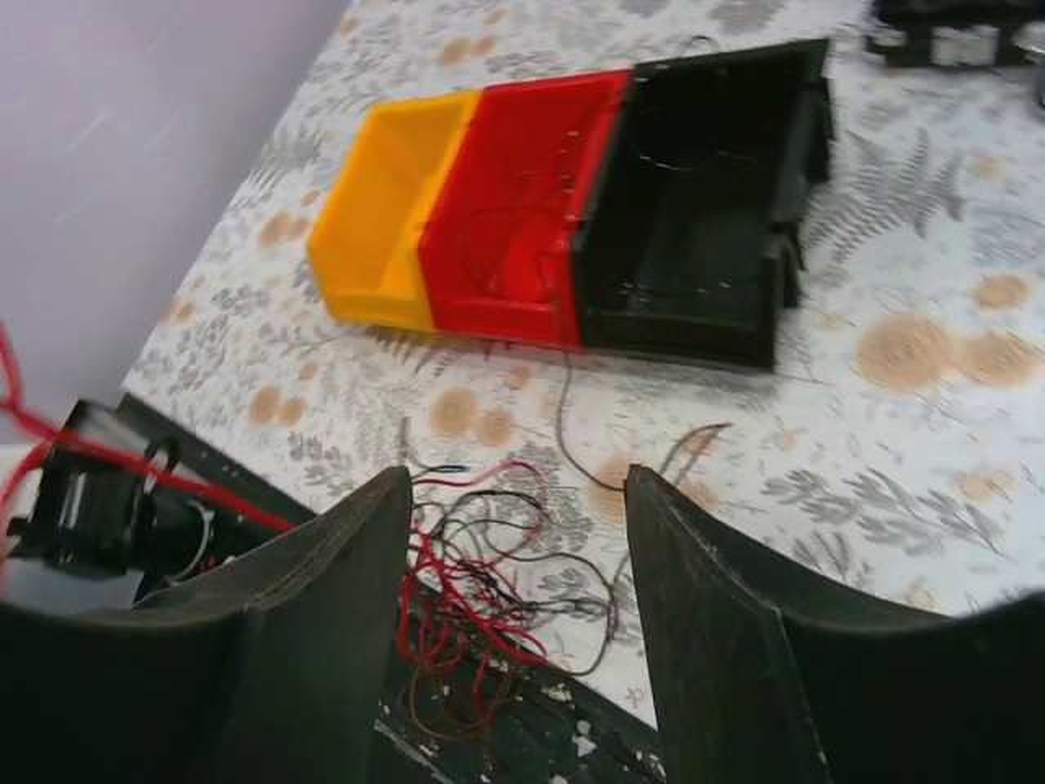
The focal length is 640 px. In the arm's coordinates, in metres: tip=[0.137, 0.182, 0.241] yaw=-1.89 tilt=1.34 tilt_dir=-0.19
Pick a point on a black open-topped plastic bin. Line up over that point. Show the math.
Black open-topped plastic bin: pixel (688, 253)
Where the gripper would land: (735, 602)
Offset right in the image ≈ 0.000 m
Offset up in the image ≈ 0.220 m
Image right, in the arm's axes = (cos(yaw), sin(yaw)) = (cos(-1.89), sin(-1.89)) = (-0.314, -0.949)
Image up, in the arm's axes = (-sin(yaw), cos(yaw)) = (0.949, -0.314)
Move = offset right · image right + offset up · image up = 0.000 · (-0.314, -0.949) + 0.220 · (0.949, -0.314) = (0.209, -0.069) m
New position = tip + move = (0.137, 0.182) + (0.209, -0.069) = (0.346, 0.113) m
Distance to move = √(0.209² + (-0.069)²) = 0.220 m
Lined up before moving (within 0.02 m)? 0.220 ≥ 0.02, so no
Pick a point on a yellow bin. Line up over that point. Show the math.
Yellow bin: pixel (368, 229)
Where the gripper would land: (735, 602)
Offset right in the image ≈ -0.255 m
Offset up in the image ≈ 0.315 m
Image right, in the arm's axes = (cos(yaw), sin(yaw)) = (cos(-1.89), sin(-1.89)) = (-0.314, -0.949)
Image up, in the arm's axes = (-sin(yaw), cos(yaw)) = (0.949, -0.314)
Move = offset right · image right + offset up · image up = -0.255 · (-0.314, -0.949) + 0.315 · (0.949, -0.314) = (0.379, 0.143) m
New position = tip + move = (0.137, 0.182) + (0.379, 0.143) = (0.516, 0.325) m
Distance to move = √(0.379² + 0.143²) = 0.405 m
Lined up before moving (within 0.02 m)? 0.405 ≥ 0.02, so no
